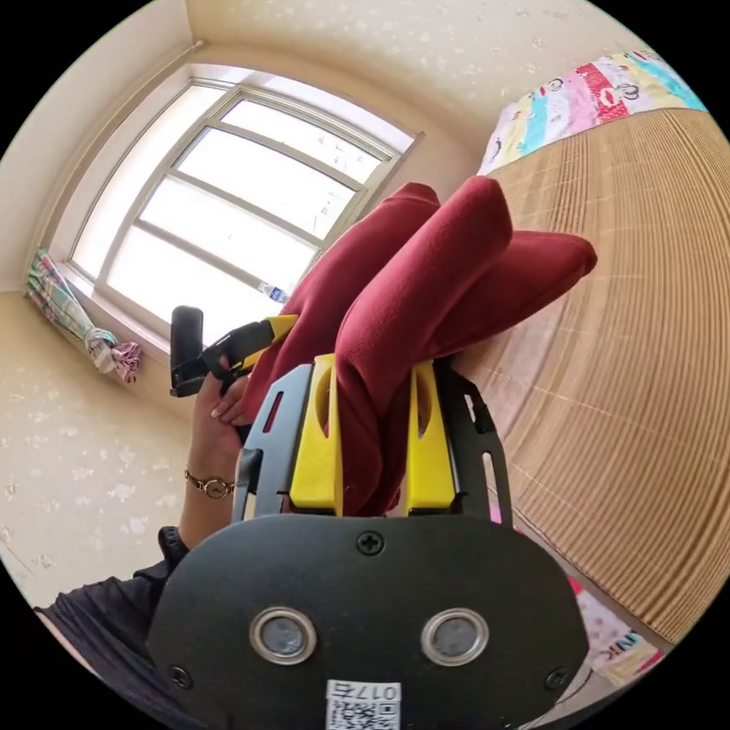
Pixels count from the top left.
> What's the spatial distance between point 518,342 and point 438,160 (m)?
1.400 meters
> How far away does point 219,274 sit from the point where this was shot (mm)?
1151 millimeters
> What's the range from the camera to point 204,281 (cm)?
114.1 centimeters
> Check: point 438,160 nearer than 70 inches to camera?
Yes
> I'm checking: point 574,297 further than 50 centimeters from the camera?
No
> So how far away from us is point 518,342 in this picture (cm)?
32.5 centimeters
